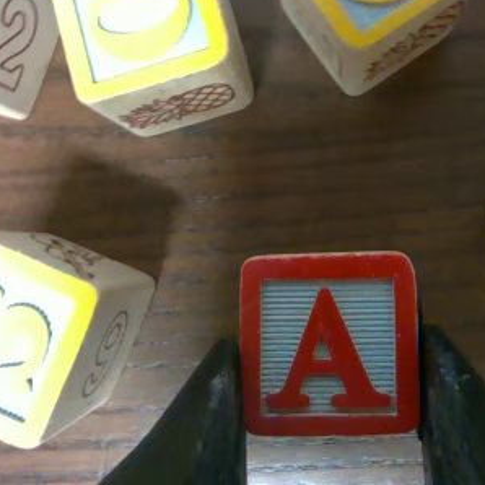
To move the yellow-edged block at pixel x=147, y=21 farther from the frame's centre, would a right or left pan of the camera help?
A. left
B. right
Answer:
B
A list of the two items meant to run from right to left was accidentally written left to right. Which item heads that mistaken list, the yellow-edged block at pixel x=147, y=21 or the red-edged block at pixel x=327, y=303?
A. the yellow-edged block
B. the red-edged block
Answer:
A
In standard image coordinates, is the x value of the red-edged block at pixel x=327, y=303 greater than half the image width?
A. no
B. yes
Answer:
B
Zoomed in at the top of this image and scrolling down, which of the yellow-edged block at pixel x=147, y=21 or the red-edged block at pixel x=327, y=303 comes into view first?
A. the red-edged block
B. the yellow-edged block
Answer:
B
